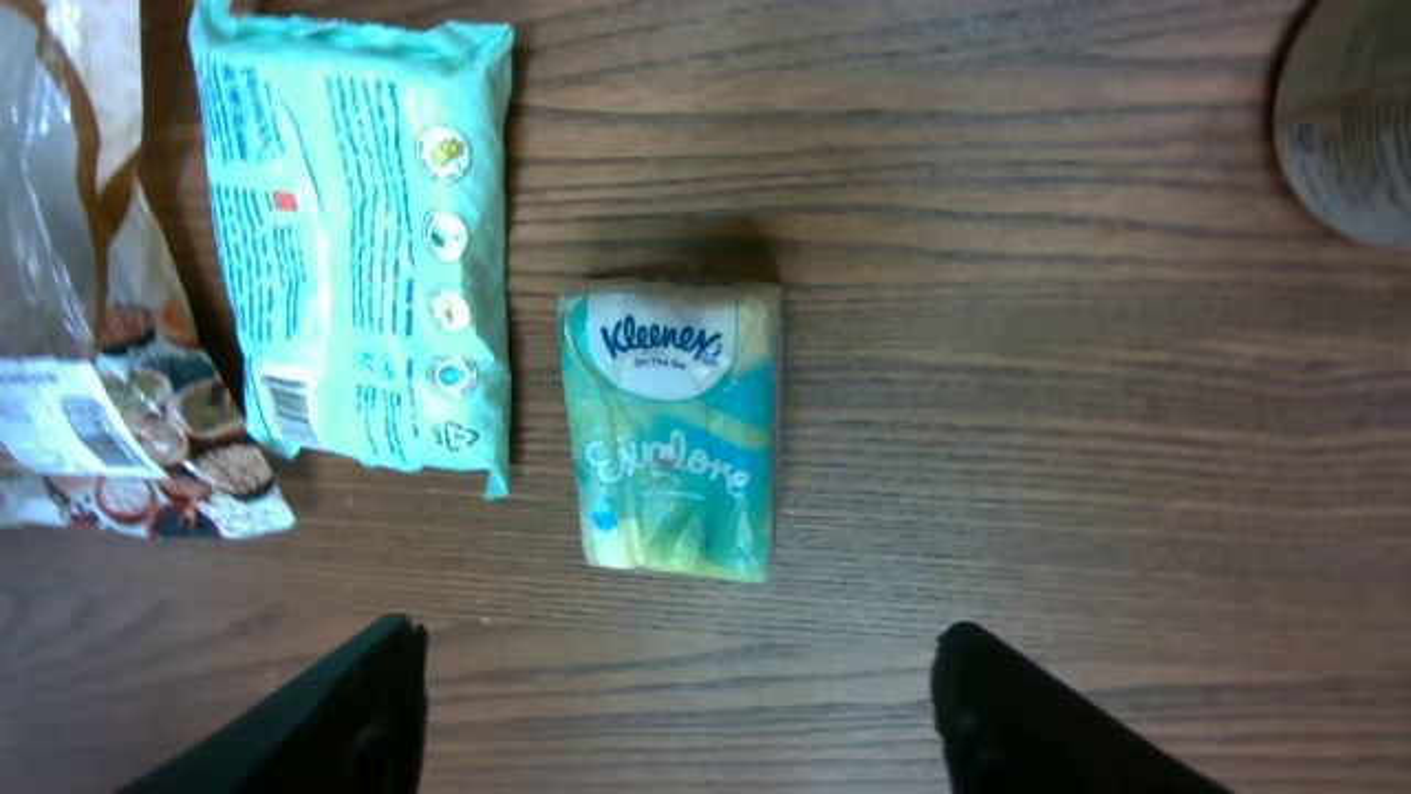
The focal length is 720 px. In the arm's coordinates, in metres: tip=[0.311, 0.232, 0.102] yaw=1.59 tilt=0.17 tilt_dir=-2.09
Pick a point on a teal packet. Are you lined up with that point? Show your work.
Teal packet: at (349, 106)
Going straight down, the gripper lands at: (751, 431)
Offset right in the picture ≈ -0.094 m
Offset up in the picture ≈ 0.072 m
Picture right, in the arm's axes = (cos(yaw), sin(yaw)) = (cos(1.59), sin(1.59)) = (-0.019, 1.000)
Picture up, in the arm's axes = (-sin(yaw), cos(yaw)) = (-1.000, -0.019)
Move = offset right · picture right + offset up · picture up = -0.094 · (-0.019, 1.000) + 0.072 · (-1.000, -0.019) = (-0.070, -0.095) m
Target = tip + move = (0.311, 0.232) + (-0.070, -0.095) = (0.241, 0.137) m
Distance to move = √((-0.070)² + (-0.095)²) = 0.118 m
Lined up (within 0.02 m)? 0.118 ≥ 0.02, so no
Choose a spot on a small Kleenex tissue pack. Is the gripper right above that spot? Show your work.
Small Kleenex tissue pack: at (673, 345)
Going straight down, the gripper lands at: (751, 431)
Offset right in the picture ≈ -0.019 m
Offset up in the picture ≈ 0.019 m
Picture right, in the arm's axes = (cos(yaw), sin(yaw)) = (cos(1.59), sin(1.59)) = (-0.019, 1.000)
Picture up, in the arm's axes = (-sin(yaw), cos(yaw)) = (-1.000, -0.019)
Move = offset right · picture right + offset up · picture up = -0.019 · (-0.019, 1.000) + 0.019 · (-1.000, -0.019) = (-0.019, -0.019) m
Target = tip + move = (0.311, 0.232) + (-0.019, -0.019) = (0.292, 0.213) m
Distance to move = √((-0.019)² + (-0.019)²) = 0.027 m
Lined up (within 0.02 m)? 0.027 ≥ 0.02, so no
